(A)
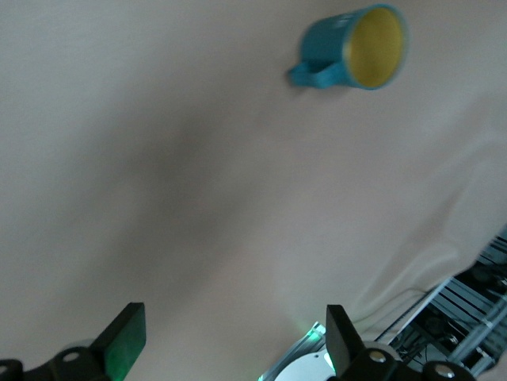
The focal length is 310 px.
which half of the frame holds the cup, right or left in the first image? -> right
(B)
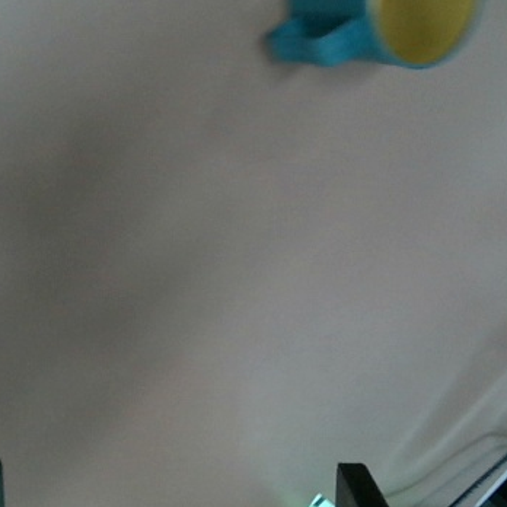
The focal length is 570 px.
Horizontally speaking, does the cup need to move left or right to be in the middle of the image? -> left
